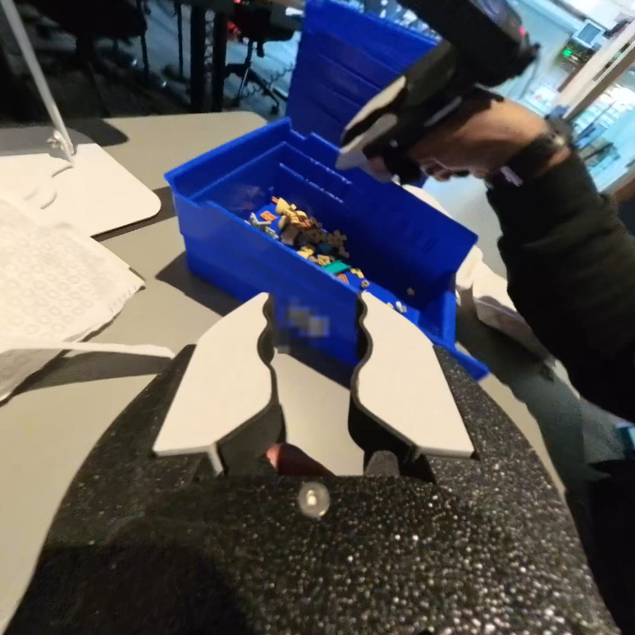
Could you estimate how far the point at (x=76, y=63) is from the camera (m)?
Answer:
1.45
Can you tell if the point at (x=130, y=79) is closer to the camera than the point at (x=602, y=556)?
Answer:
no
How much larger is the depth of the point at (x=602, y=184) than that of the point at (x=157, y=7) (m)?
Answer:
0.66
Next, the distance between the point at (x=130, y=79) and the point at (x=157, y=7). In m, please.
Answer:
2.02
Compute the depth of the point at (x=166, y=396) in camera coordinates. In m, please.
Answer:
0.07
